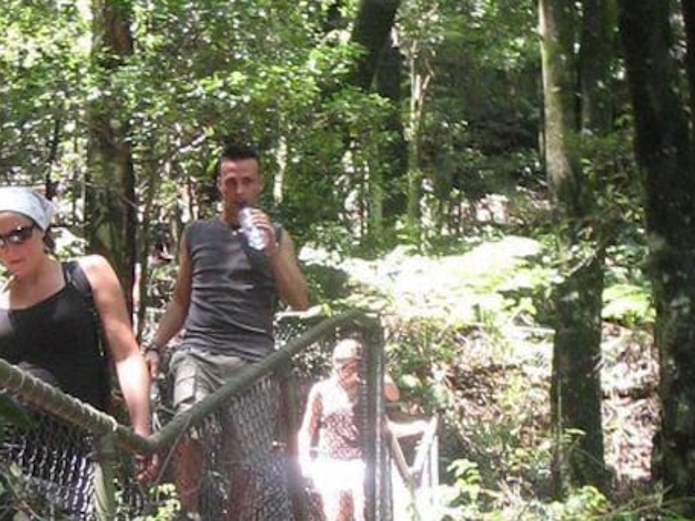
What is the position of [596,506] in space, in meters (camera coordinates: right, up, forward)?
(1.43, -1.41, 8.69)

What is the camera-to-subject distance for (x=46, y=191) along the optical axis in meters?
15.3

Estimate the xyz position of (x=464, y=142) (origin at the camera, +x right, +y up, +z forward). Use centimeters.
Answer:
(205, 208, 2688)

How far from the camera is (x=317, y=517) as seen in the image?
6.34 meters

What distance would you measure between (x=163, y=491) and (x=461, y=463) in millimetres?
7196

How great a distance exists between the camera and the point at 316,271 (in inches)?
591

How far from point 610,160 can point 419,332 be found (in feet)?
10.8

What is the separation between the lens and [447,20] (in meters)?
21.8

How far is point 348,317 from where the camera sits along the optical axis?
7.03 m

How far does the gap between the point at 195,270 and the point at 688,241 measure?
268 cm

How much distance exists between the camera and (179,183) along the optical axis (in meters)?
12.9

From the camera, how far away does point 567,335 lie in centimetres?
1176

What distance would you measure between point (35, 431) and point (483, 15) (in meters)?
19.3

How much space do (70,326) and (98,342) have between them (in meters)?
0.14

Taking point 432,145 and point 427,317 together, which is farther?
point 432,145

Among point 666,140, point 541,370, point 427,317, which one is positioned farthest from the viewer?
point 541,370

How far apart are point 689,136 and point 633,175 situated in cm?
406

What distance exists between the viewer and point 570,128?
39.1ft

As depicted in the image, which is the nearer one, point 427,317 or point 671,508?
point 671,508

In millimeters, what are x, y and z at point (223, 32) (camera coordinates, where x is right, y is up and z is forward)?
(-1031, 1888, 12627)

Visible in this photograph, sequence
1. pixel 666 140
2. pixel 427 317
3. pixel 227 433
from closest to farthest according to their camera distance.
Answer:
pixel 227 433
pixel 666 140
pixel 427 317

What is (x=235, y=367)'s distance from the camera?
6.34 m

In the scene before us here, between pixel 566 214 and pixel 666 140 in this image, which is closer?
pixel 666 140
